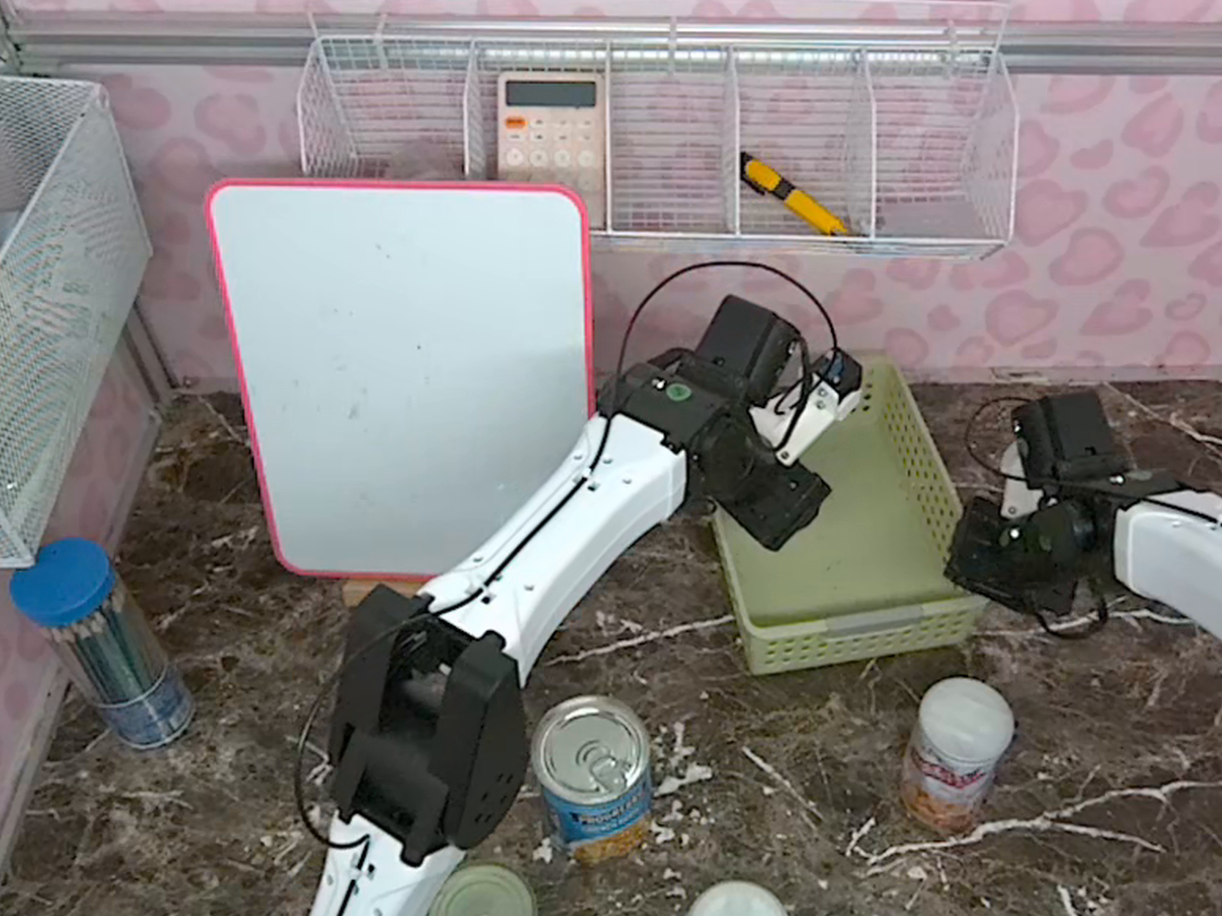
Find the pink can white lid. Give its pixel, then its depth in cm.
(965, 724), 84.9 cm
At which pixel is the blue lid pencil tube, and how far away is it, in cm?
(70, 587), 83.0 cm
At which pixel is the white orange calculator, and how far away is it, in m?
(551, 120), 0.965 m
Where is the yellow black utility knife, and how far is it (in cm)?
(763, 177), 100.8 cm
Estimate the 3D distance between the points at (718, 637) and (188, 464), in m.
0.562
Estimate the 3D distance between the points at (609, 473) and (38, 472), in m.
0.463
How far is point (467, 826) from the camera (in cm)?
60.9
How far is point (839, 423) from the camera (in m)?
0.895
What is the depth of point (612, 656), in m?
1.027
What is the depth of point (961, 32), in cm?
96.7
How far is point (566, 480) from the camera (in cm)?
67.6
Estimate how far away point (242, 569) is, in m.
1.092
